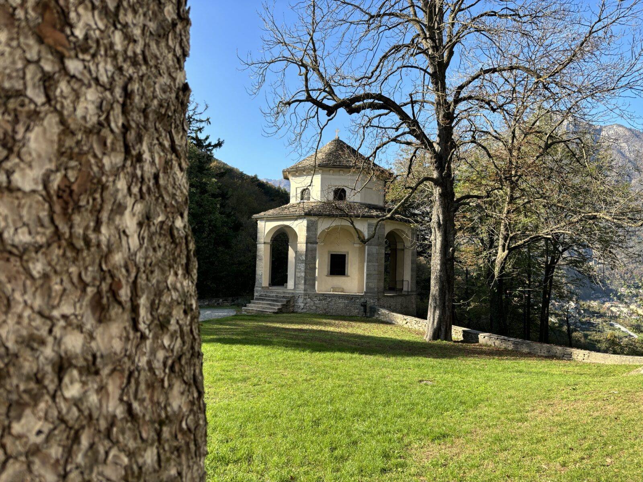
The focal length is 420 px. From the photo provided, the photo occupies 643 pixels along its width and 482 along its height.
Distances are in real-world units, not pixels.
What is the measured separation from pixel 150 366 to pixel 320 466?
352 cm

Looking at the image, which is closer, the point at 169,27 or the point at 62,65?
the point at 62,65

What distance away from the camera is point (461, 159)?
1173 cm

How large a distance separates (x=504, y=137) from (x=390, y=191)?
1029 cm

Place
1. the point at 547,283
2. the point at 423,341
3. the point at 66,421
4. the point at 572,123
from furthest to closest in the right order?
1. the point at 547,283
2. the point at 423,341
3. the point at 572,123
4. the point at 66,421

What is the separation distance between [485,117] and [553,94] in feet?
5.37

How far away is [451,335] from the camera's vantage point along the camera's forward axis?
1397 centimetres

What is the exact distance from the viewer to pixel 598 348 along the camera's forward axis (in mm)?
21734

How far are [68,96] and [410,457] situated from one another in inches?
179

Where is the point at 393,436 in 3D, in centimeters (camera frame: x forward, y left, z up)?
(487, -83, -227)

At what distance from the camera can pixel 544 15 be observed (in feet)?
30.1

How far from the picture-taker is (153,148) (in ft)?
3.93

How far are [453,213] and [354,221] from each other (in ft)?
23.9

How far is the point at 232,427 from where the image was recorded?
4855 millimetres

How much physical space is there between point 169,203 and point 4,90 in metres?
0.46

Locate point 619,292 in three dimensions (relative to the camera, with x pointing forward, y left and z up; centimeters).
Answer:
(1731, -1231, -212)

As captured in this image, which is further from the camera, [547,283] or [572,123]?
[547,283]

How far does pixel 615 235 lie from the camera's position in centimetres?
1448

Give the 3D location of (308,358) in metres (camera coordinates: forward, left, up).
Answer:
(9.01, 0.27, -2.54)

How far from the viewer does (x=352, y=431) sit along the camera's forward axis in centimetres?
495

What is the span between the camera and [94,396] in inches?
39.6

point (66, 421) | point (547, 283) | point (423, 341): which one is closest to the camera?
point (66, 421)

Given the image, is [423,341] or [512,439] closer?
[512,439]
